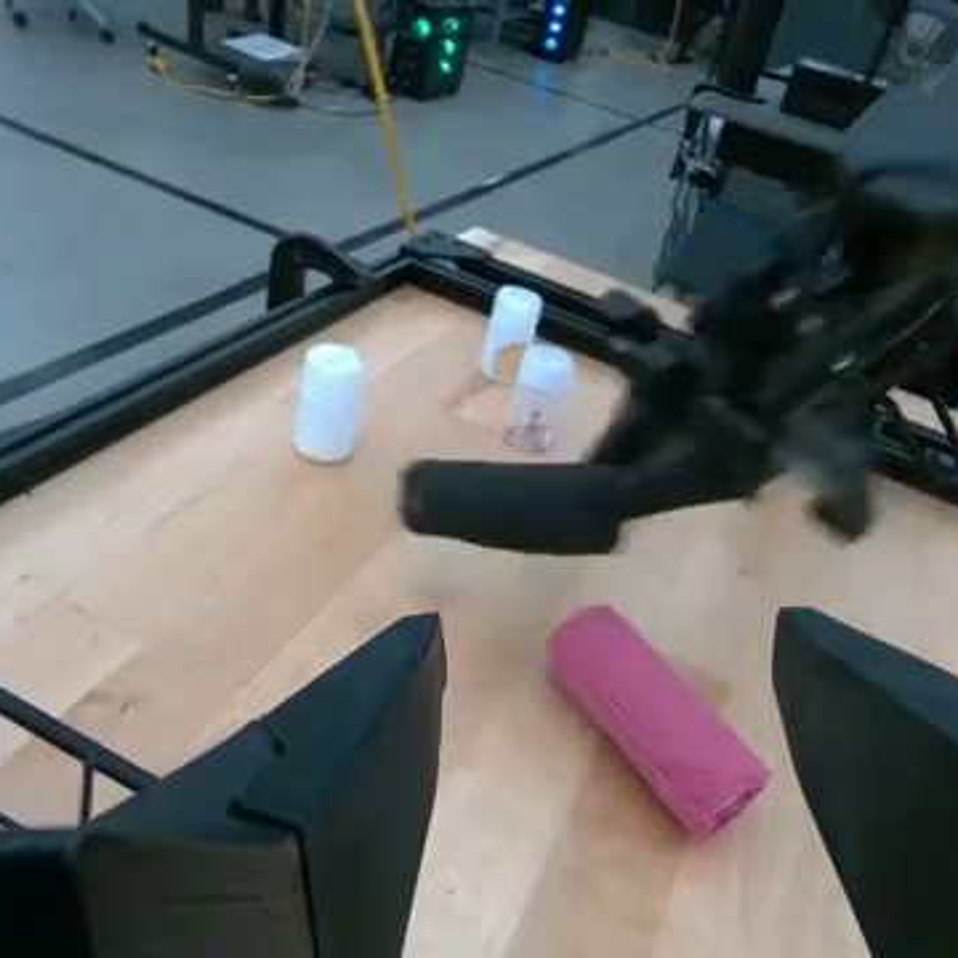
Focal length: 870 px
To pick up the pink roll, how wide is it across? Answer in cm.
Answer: 3.9cm
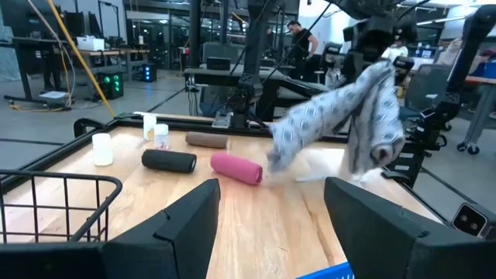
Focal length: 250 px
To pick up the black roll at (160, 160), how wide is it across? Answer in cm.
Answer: 4.1cm
